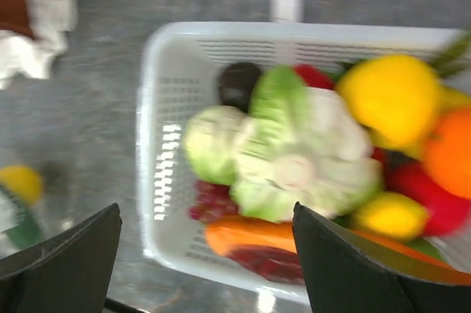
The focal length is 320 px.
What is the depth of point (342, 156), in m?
0.250
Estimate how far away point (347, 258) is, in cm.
9.1
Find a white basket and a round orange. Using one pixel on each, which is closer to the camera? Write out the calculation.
White basket: pixel (154, 139), depth: about 33.7 cm
Round orange: pixel (447, 150), depth: about 24.6 cm
Comparison: 24.6 < 33.7
Answer: round orange
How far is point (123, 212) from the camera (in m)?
0.491
